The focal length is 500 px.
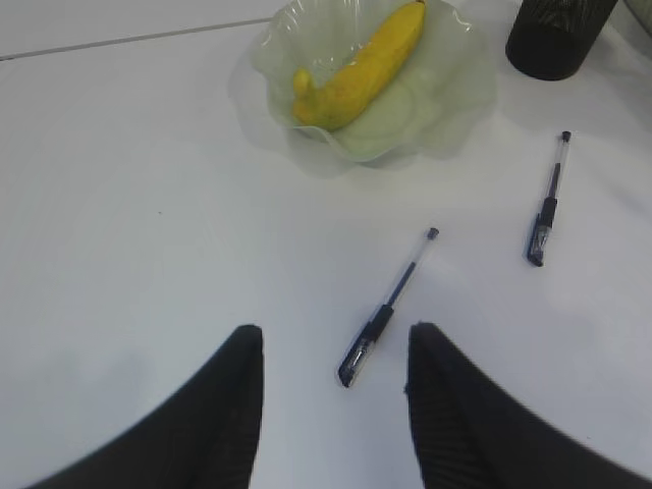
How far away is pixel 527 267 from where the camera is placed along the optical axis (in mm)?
410

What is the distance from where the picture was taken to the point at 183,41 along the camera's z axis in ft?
1.763

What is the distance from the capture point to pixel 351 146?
1.532 ft

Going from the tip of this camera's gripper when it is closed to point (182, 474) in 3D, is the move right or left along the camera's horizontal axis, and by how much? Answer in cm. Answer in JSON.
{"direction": "left", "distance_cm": 2.0}

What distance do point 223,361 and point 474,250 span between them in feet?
1.148

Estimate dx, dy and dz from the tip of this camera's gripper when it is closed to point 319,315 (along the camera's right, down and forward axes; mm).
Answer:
(-8, 36, 267)

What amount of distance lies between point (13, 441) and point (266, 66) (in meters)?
0.346

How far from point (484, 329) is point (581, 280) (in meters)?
0.093

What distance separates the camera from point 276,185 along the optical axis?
1.471 feet

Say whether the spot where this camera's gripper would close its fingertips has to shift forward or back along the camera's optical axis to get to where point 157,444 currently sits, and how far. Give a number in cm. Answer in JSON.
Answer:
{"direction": "back", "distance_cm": 4.9}

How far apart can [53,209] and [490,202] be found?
1.241 feet

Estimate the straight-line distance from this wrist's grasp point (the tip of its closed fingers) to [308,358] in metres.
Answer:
0.259

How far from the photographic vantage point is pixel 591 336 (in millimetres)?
381

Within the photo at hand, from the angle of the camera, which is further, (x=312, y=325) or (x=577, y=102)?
(x=577, y=102)

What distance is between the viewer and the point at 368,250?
41.6cm

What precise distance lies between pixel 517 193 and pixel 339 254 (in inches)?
6.66

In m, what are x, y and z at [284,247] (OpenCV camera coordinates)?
(-0.035, 0.016, 0.418)

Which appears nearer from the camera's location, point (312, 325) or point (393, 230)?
point (312, 325)

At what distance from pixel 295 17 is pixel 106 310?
314mm

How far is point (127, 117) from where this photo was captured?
19.12 inches

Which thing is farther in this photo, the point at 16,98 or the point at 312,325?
the point at 16,98

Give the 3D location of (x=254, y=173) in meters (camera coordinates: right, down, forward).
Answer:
(-0.066, -0.049, 0.455)

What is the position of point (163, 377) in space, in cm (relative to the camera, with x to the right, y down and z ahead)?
(-11.8, 10.8, 36.4)

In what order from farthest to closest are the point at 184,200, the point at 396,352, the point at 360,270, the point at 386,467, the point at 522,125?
the point at 522,125
the point at 184,200
the point at 360,270
the point at 396,352
the point at 386,467

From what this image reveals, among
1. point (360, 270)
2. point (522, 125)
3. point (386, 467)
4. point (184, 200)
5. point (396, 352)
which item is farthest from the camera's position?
point (522, 125)

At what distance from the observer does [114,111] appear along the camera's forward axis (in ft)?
1.607

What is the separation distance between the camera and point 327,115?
43.1 centimetres
